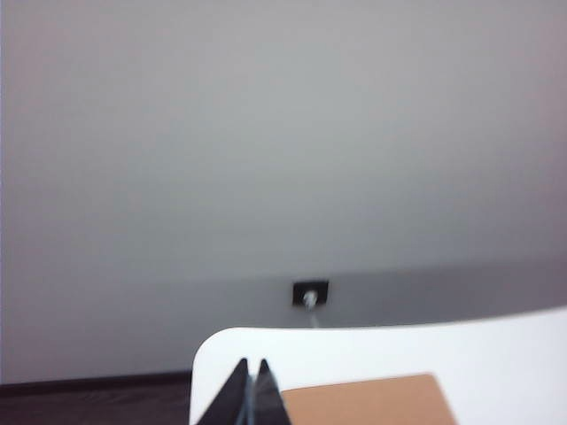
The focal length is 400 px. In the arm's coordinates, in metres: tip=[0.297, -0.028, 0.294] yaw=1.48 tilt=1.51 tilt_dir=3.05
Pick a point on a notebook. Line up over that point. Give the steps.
Notebook: at (372, 401)
Spot straight below the gripper: below the picture
Offset right in the picture ≈ 0.088 m
Offset up in the picture ≈ 0.207 m
Picture right, in the arm's axes = (cos(yaw), sin(yaw)) = (cos(1.48), sin(1.48)) = (0.091, 0.996)
Picture up, in the arm's axes = (-sin(yaw), cos(yaw)) = (-0.996, 0.091)
Move = offset right × picture right + offset up × picture up = 0.088 × (0.091, 0.996) + 0.207 × (-0.996, 0.091) = (-0.198, 0.106) m
New position = tip + move = (0.297, -0.028) + (-0.198, 0.106) = (0.099, 0.078) m
Distance to move = √((-0.198)² + 0.106²) = 0.225 m
Already lined up (within 0.02 m)? 0.225 ≥ 0.02, so no
